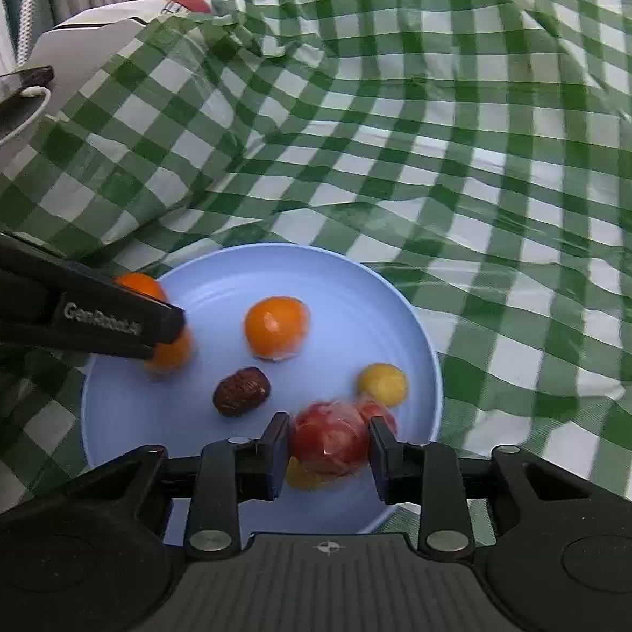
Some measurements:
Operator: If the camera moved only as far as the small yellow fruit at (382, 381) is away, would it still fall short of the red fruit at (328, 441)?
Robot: no
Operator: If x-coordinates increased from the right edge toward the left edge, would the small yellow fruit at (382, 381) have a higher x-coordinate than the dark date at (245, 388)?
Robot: no
